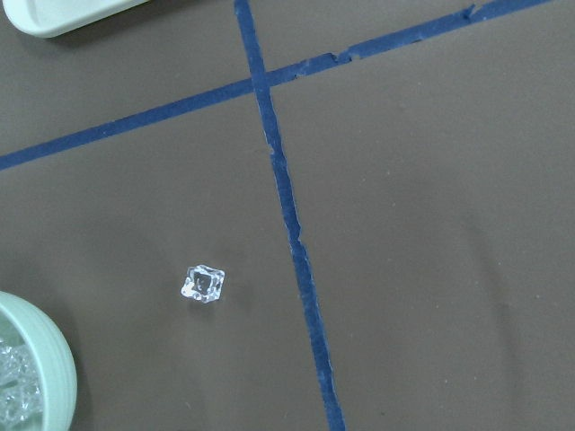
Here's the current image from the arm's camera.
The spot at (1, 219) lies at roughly 301 mm from the camera.
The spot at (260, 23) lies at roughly 270 mm from the camera.
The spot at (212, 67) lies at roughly 275 mm from the camera.
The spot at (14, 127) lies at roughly 304 mm from the camera.
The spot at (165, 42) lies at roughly 283 mm from the camera.
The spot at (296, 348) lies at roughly 254 mm from the camera.
